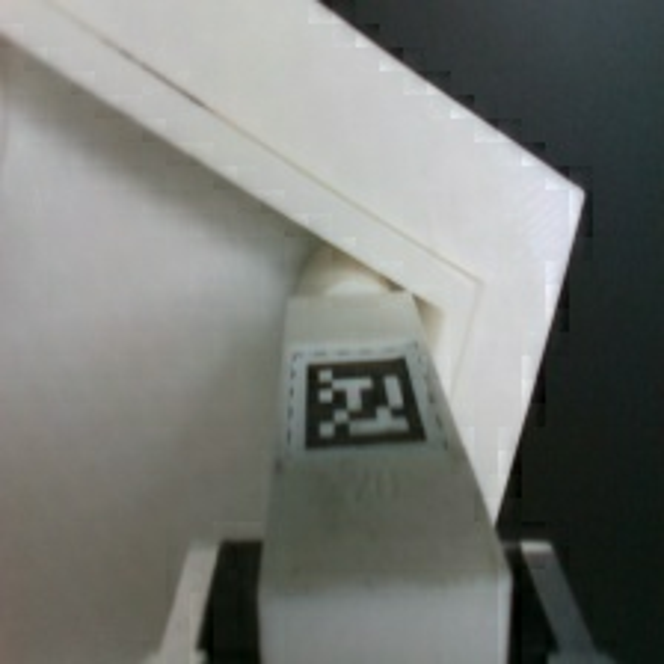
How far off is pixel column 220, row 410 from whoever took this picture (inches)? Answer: The camera is 5.8 inches from pixel column 220, row 410.
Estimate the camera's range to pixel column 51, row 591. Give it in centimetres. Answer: Roughly 15.3 centimetres from the viewpoint.
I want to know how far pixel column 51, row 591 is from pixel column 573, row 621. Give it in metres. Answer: Straight line: 0.154 metres.
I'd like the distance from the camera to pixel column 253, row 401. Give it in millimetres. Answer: Estimated at 147 millimetres.
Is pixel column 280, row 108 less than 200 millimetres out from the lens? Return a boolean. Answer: true
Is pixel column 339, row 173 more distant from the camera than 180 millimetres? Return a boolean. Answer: false
